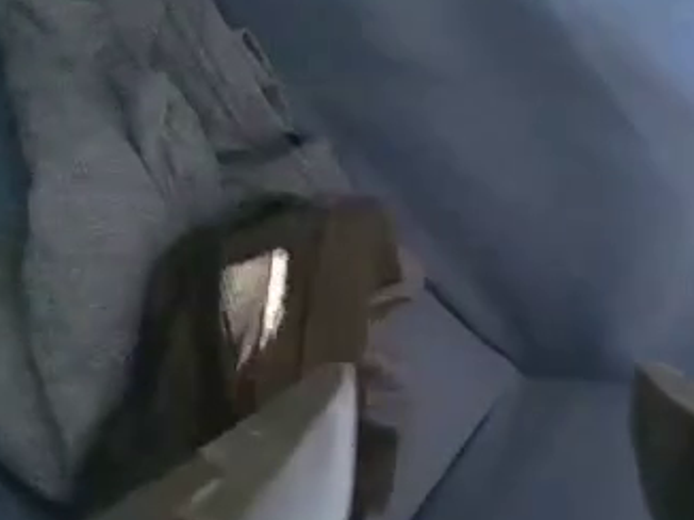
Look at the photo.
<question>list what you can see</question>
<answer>Grey fabric, a brown object with a shiny patch, bluish-grey surfaces and parts of the gripper.</answer>
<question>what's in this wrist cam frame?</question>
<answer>A blurry close-up of grey fabric next to a brown object with a bright shiny patch, with pale bluish-grey surfaces behind and gripper parts at the bottom and right edges.</answer>
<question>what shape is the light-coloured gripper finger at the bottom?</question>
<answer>It's wedge-like, with a flat, angled end.</answer>
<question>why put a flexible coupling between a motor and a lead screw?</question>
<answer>It takes up small shaft misalignments so the bearings don't get overloaded.</answer>
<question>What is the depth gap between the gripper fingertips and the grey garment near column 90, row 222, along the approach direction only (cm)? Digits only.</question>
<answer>15.8</answer>
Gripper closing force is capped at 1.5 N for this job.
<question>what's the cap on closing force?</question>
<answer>1.5 N</answer>
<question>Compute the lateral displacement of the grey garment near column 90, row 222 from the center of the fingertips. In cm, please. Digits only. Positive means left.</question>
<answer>14.0</answer>
